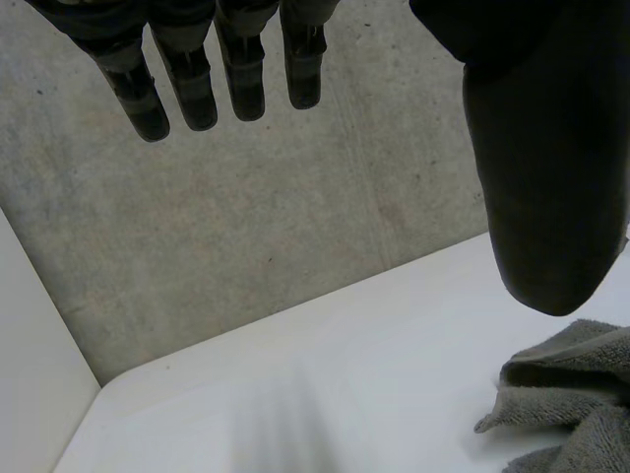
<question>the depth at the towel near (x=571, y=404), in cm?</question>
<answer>30.2 cm</answer>
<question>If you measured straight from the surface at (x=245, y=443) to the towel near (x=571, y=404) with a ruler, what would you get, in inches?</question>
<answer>12.5 in</answer>
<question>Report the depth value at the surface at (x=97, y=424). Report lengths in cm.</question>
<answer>55.8 cm</answer>
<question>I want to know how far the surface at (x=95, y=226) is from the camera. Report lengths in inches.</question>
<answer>24.9 in</answer>
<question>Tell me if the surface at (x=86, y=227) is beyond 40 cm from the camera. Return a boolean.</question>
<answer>True</answer>
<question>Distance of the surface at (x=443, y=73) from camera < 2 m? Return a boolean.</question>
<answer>True</answer>
